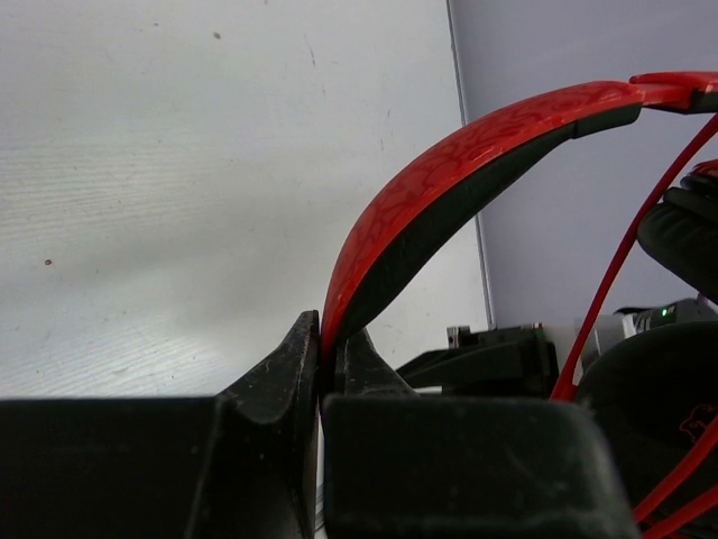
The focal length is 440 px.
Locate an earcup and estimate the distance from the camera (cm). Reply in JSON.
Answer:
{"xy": [673, 393], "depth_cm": 15.3}

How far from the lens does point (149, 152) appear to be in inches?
14.42

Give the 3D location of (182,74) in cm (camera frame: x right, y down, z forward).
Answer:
(-14.7, -17.4, 38.2)

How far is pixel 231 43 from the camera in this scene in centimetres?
41.3

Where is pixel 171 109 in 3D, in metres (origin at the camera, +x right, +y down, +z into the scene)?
(-0.155, -0.141, 0.377)

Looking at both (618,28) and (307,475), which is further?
(618,28)

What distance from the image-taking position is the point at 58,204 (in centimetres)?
32.4

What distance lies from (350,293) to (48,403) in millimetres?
78

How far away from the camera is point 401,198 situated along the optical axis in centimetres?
10.4

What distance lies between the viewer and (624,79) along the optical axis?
57.2cm

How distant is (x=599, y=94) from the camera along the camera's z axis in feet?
0.311

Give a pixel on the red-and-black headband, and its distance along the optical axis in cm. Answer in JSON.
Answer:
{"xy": [449, 191], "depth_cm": 9.8}

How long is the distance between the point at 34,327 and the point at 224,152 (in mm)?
212

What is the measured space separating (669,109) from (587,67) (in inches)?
23.98

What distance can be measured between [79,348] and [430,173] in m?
0.336

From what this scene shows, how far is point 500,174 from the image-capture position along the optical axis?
9.9 cm

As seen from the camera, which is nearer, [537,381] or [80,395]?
[537,381]

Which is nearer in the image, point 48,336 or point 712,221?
point 712,221

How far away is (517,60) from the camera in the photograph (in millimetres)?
655
